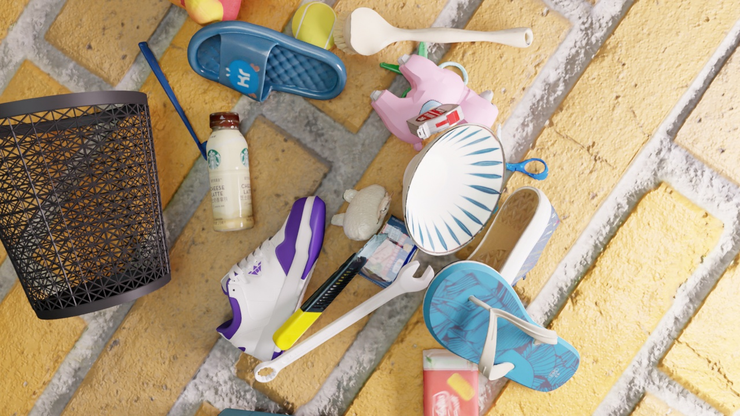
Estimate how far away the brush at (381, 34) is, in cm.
70.8
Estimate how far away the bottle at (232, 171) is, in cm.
73.2
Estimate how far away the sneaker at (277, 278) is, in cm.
72.2
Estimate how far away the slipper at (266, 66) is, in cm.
70.3
